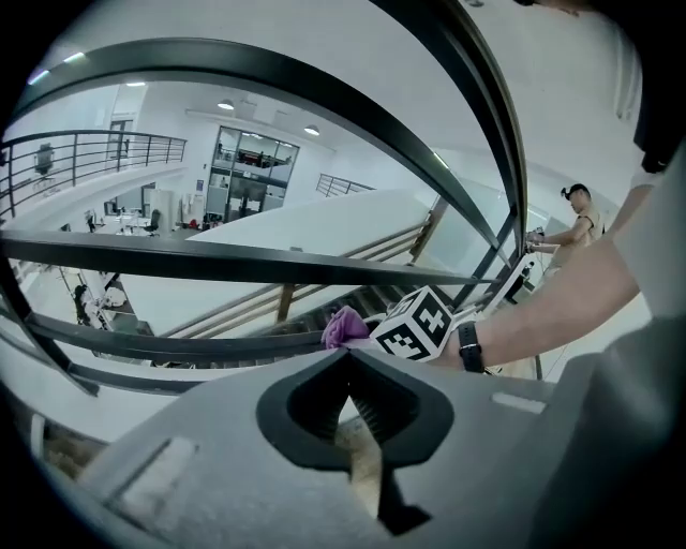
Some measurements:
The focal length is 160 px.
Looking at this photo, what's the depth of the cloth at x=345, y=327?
31 centimeters.
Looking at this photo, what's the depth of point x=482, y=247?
306 centimeters.
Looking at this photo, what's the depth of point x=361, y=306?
233 centimeters.
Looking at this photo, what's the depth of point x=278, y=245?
169 centimeters.
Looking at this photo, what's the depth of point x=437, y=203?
233 centimeters.
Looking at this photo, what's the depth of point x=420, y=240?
261 centimeters.
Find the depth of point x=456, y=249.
363 centimeters.
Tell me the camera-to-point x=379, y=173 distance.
383 centimeters.
